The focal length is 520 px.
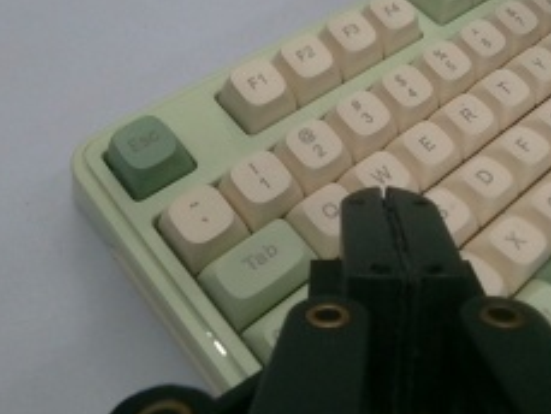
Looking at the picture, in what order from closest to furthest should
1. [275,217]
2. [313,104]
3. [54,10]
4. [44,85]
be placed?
[275,217]
[313,104]
[44,85]
[54,10]

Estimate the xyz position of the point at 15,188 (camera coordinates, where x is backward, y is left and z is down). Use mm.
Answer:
(-186, 87, -6)

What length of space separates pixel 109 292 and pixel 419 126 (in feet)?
0.35

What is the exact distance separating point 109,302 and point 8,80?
109mm

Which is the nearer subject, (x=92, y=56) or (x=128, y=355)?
(x=128, y=355)

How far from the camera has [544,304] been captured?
0.416 ft

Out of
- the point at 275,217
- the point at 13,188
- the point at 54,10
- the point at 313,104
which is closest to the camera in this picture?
the point at 275,217

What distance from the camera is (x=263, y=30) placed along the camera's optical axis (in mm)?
229

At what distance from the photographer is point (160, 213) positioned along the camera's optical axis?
14.5cm

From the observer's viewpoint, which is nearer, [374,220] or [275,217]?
[374,220]

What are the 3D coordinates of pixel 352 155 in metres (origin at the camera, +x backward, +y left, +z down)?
(-0.154, -0.023, -0.015)

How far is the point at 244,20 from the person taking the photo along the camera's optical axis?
0.23 m

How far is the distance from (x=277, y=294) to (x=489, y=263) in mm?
55

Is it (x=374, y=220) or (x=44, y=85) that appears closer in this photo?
(x=374, y=220)

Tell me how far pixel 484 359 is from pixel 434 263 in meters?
0.02

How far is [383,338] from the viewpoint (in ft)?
0.24

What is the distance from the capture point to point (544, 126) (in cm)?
15.6

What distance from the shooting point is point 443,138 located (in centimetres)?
15.4

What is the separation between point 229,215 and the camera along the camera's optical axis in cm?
13.7

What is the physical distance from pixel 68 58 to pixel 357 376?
0.669ft

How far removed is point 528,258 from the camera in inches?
5.20

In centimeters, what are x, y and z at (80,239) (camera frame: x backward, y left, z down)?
(-17.4, 6.2, 1.0)
